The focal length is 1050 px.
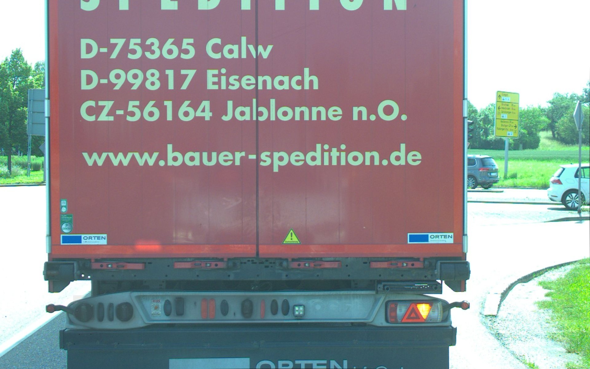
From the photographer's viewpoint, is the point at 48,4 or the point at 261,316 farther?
the point at 261,316

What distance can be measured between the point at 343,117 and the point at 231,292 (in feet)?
8.15

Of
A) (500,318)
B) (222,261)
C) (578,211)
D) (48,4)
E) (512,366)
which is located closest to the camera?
(48,4)

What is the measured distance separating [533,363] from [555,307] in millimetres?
3127

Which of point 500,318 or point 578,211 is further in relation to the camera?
point 578,211

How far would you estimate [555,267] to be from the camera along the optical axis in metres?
15.5

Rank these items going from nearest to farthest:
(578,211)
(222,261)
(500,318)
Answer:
(222,261) < (500,318) < (578,211)

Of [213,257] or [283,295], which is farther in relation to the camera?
[283,295]

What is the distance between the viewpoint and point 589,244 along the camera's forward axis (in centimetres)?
2105

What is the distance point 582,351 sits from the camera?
8.91 meters

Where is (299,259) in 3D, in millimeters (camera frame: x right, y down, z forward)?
(39, 471, 6305)

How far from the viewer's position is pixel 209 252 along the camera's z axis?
6.29 meters

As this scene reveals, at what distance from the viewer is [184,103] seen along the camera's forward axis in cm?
642

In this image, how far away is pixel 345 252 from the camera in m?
6.30

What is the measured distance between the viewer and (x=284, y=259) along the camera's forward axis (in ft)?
20.7

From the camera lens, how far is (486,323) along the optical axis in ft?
33.1

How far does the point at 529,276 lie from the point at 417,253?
787 cm

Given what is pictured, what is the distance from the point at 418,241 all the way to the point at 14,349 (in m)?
3.70

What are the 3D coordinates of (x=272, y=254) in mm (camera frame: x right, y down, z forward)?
(-122, 440, 6331)

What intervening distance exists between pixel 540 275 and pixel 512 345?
487 centimetres

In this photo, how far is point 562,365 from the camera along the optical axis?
8.45 metres

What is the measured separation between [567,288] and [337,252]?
7630 millimetres

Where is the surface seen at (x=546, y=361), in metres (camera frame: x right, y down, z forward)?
(2.08, 1.47, 8.63)
